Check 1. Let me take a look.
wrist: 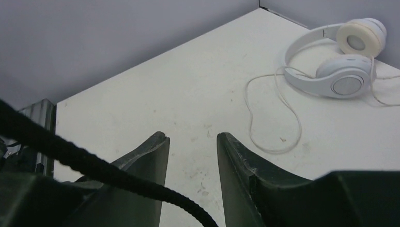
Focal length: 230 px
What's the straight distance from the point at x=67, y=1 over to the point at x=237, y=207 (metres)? Close to 0.651 m.
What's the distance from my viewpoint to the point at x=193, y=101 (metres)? It's roughly 0.511 m from the lens.
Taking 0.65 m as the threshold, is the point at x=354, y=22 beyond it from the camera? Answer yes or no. no
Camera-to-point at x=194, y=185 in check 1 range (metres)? Looks like 0.371 m.
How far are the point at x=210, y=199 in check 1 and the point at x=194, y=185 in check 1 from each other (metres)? About 0.037 m apart.
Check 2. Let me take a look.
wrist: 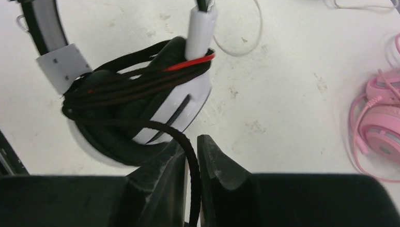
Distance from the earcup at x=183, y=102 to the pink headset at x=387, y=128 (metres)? ~0.327 m
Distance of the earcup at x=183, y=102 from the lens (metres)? Approximately 0.175 m.
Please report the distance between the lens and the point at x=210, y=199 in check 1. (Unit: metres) Close to 0.349 m.
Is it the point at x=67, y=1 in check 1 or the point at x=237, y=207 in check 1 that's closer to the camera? The point at x=237, y=207 in check 1.
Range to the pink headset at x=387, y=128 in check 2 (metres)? Roughly 0.328 m from the viewpoint.
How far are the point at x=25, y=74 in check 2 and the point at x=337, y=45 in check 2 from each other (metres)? About 0.541 m apart.
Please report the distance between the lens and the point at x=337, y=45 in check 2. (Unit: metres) Close to 0.405 m.
